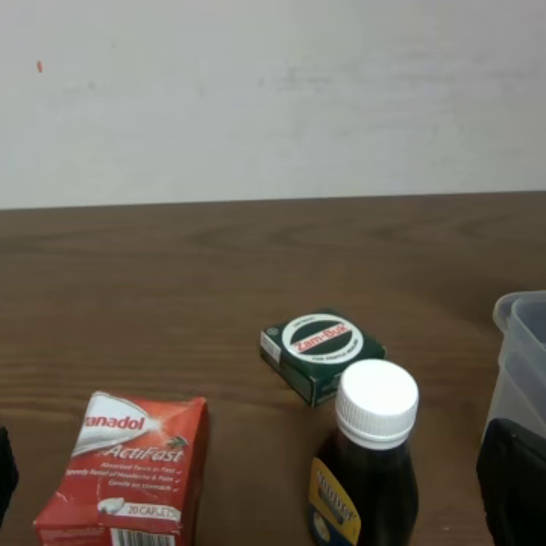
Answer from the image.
(1) The bottle located at <363, 498> — depth? A rough figure will do.
Solution: 8 inches.
(2) How far is the white cap located at <376, 401> from me, looking through this camera? A rough figure will do.
Solution: 7 inches.
(3) How big is the sideways gap from the hand to the bottle located at <363, 498>, and which way? A rough figure will do.
Solution: 2 inches right.
(4) Distance from the jaw tips to the small green box located at <316, 343> along the approach axis? A rough figure will do.
Solution: 9 inches.
